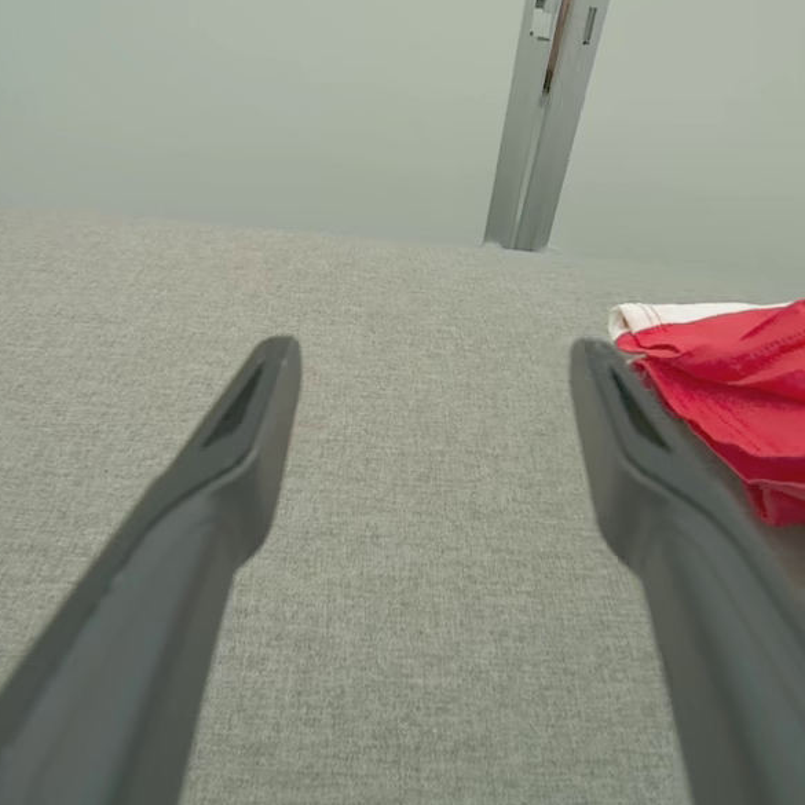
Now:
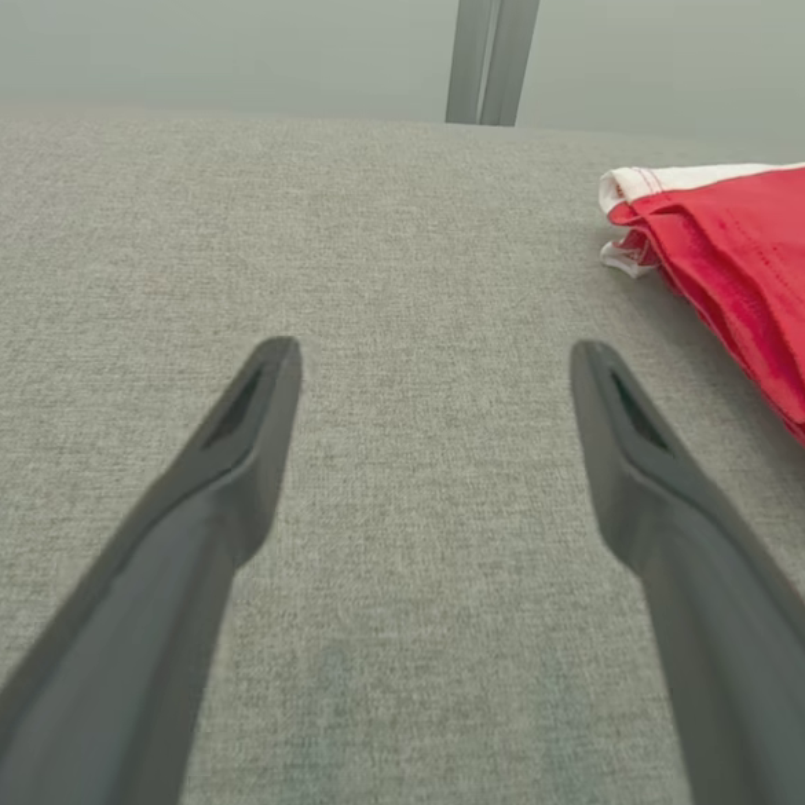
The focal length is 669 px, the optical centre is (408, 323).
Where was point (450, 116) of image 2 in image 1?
[488, 243]
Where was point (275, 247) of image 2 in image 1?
[338, 357]
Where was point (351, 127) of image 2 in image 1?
[403, 251]
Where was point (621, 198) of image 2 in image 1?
[626, 329]
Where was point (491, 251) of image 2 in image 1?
[516, 370]
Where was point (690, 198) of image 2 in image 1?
[683, 331]
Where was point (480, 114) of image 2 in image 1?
[515, 244]
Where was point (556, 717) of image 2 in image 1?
[544, 757]
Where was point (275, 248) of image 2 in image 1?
[338, 358]
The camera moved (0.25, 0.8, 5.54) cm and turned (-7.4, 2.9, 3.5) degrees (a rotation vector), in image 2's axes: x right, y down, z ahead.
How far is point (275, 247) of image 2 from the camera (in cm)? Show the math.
Same point in image 1: (338, 357)
Lens distortion: small
Without the rotation = (338, 357) rotated by (7.4, -2.9, -3.5) degrees = (303, 276)
Shift in y = 276 - 247 = 29 px
Pixels from centre = 276 - 323 = -47 px
Depth = (focal length * move down - pixels from centre * move ahead) / shift = (669 * 0.8 - (-47) * 5.54) / 29 = (535.2 - (-260.38)) / 29 = 795.58 / 29 = 27.4 cm
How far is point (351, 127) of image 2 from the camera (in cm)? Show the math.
Same point in image 1: (403, 251)
Lens distortion: small
Without the rotation = (403, 251) rotated by (7.4, -2.9, -3.5) degrees = (361, 163)
Shift in y = 163 - 127 = 36 px
Pixels from centre = 163 - 323 = -160 px
Depth = (focal length * move down - pixels from centre * move ahead) / shift = (669 * 0.8 - (-160) * 5.54) / 36 = (535.2 - (-886.4)) / 36 = 1421.6 / 36 = 39.5 cm
